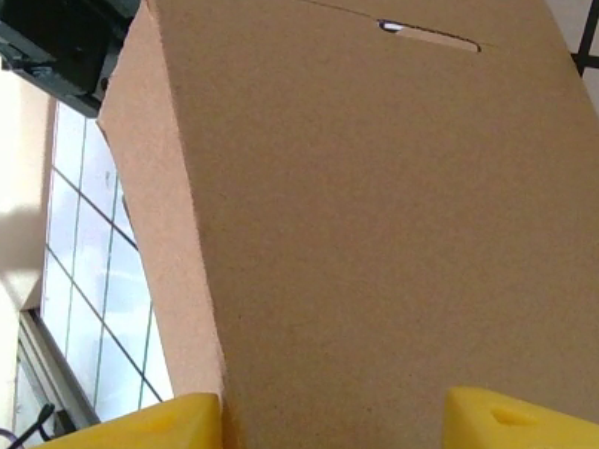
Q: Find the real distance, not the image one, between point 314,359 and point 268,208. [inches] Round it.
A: 1 inch.
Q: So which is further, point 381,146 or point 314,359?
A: Point 381,146.
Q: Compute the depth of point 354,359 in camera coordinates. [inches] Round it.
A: 4 inches.
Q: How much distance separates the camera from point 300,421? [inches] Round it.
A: 4 inches.
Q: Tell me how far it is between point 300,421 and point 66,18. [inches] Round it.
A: 6 inches.
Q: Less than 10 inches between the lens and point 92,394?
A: Nope.
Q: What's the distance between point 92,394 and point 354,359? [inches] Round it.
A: 22 inches.
